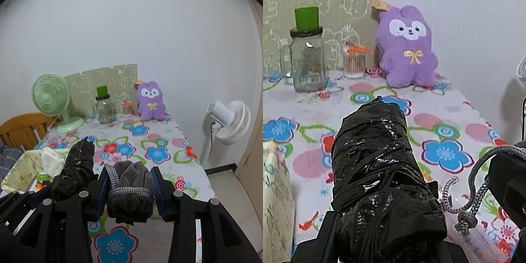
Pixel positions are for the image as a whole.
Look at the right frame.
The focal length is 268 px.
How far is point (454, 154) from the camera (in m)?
0.403
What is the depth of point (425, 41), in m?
0.591
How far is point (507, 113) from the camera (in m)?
0.897
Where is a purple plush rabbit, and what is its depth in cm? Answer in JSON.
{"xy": [409, 46], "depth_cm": 57.6}
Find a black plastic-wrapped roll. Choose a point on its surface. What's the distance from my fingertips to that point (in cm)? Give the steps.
Where the fingertips would meet: at (376, 219), depth ≈ 13.1 cm
Black plastic-wrapped roll: at (379, 177), depth ≈ 11.7 cm
Forward = object depth - fingertip depth = 11.7 - 13.1 = -1.4 cm
Right of the fingertips ≈ 0.1 cm
Down from the fingertips ≈ -2.3 cm
Distance = √(forward² + right² + down²) = √((-1.4)² + 0.1² + (-2.3)²) = 2.7 cm
